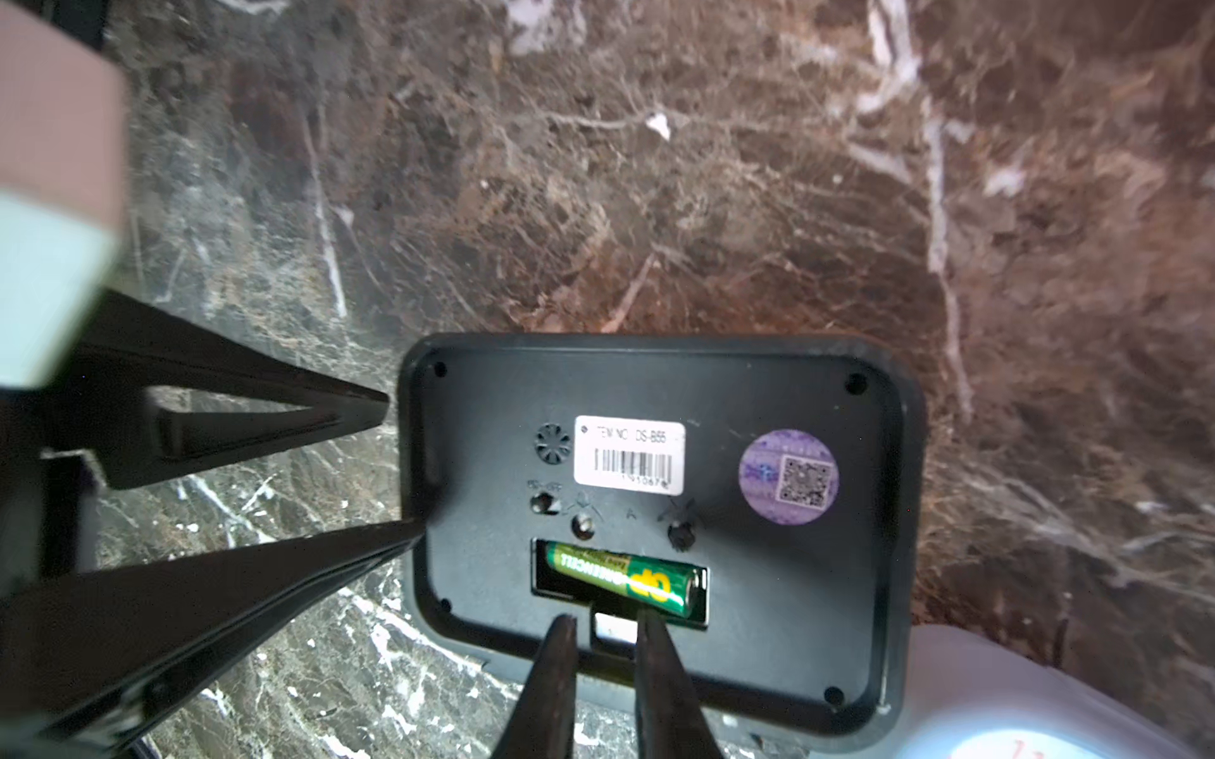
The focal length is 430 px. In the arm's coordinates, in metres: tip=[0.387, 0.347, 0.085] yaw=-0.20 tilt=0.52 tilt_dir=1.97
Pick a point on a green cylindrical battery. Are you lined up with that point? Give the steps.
Green cylindrical battery: pixel (655, 580)
Spot straight below the gripper: (629, 586)
Gap right in the picture ≈ 0.008 m
Gap up in the picture ≈ 0.003 m
Picture right, in the arm's axes = (cos(yaw), sin(yaw)) = (cos(-0.20), sin(-0.20)) = (0.980, -0.199)
Picture up, in the arm's axes = (-sin(yaw), cos(yaw)) = (0.199, 0.980)
Move = gap right × picture right + gap up × picture up = 0.008 × (0.980, -0.199) + 0.003 × (0.199, 0.980) = (0.008, 0.001) m
New position = tip + move = (0.387, 0.347) + (0.008, 0.001) = (0.395, 0.348) m
Distance to move = √(0.008² + 0.001²) = 0.008 m
Lined up (within 0.02 m)? 0.008 < 0.02, so yes
